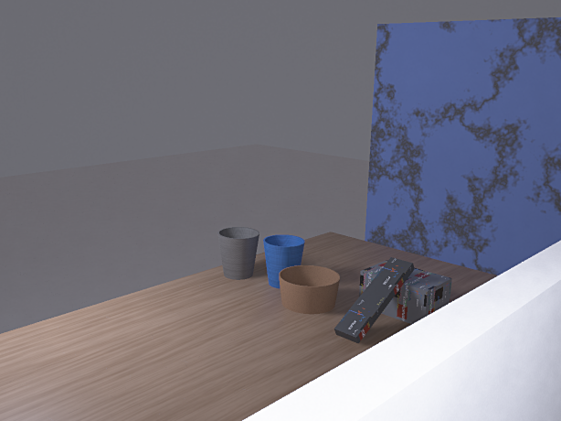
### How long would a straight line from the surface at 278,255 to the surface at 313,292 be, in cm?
12.3 centimetres

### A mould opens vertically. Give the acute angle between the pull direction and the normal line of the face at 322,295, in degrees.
83 deg

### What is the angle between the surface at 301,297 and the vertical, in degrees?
7 deg

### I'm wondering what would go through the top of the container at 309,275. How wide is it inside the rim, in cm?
10.0 centimetres

